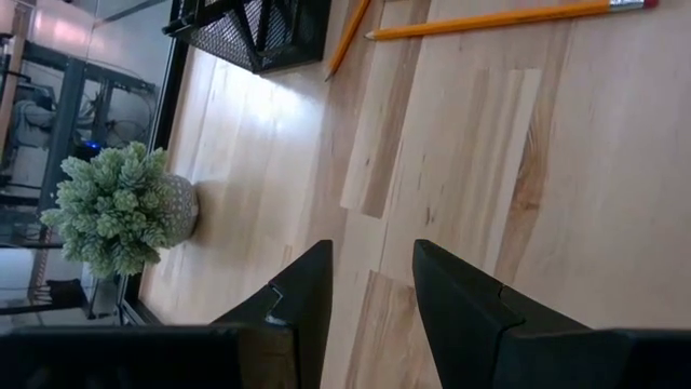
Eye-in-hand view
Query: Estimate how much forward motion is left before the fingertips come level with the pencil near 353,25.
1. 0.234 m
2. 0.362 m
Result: 1. 0.234 m
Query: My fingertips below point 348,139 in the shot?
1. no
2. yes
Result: 2. yes
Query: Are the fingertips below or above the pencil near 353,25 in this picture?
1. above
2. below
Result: 2. below
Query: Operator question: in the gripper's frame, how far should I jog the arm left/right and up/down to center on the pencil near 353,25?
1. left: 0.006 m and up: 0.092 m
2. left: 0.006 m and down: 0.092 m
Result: 1. left: 0.006 m and up: 0.092 m
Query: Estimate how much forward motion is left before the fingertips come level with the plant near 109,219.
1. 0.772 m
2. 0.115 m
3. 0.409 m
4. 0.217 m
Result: 4. 0.217 m
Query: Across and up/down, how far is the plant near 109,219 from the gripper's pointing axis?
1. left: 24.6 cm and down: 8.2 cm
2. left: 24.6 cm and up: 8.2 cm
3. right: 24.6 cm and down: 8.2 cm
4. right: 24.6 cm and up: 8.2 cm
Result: 1. left: 24.6 cm and down: 8.2 cm
